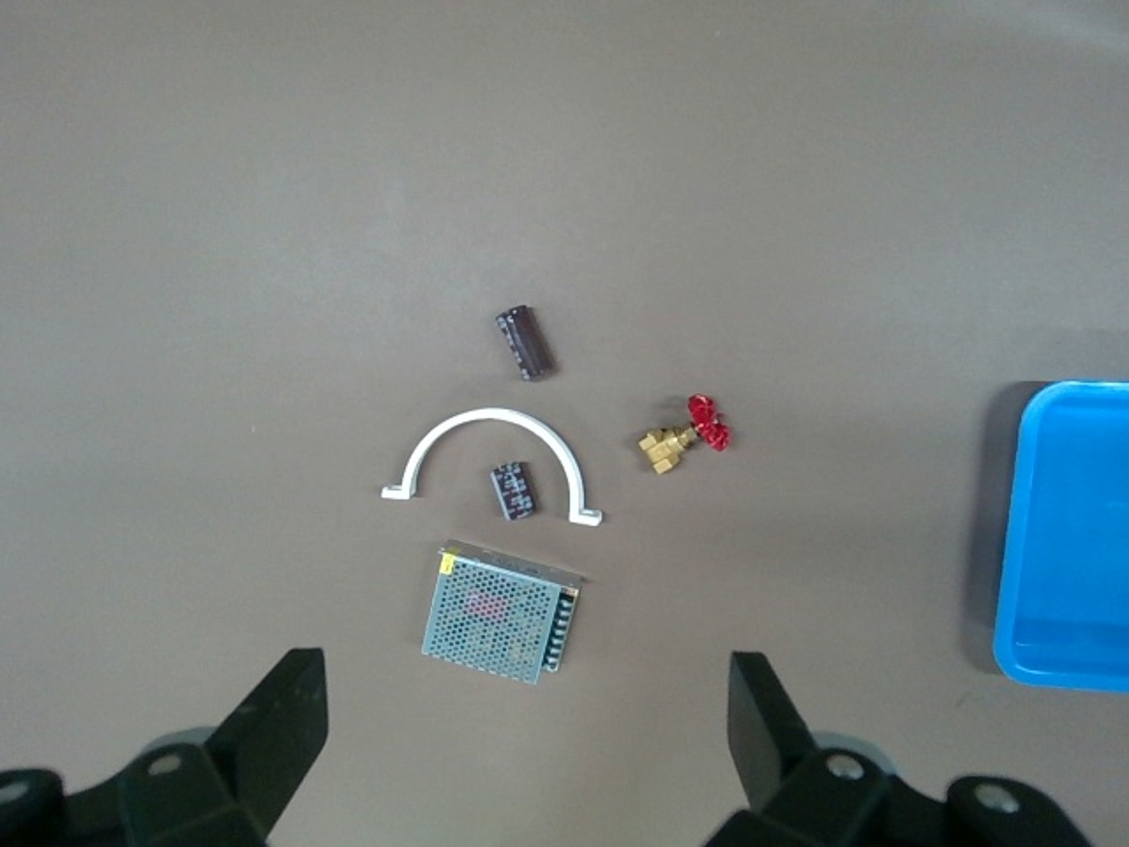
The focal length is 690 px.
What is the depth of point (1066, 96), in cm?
55.2
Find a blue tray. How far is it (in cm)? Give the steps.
Position in the image: (1064, 590)
Endpoints: (1061, 383), (1061, 685)
Apparent span = 685 - 383 = 302 px
Physical span ~ 26.0 cm
Depth = focal length * physical span / apparent span = 690 * 26.0 / 302 = 59.4 cm
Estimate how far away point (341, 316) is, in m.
0.63
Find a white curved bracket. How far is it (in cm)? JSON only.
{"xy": [394, 493], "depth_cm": 61.9}
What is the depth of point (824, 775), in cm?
10.3
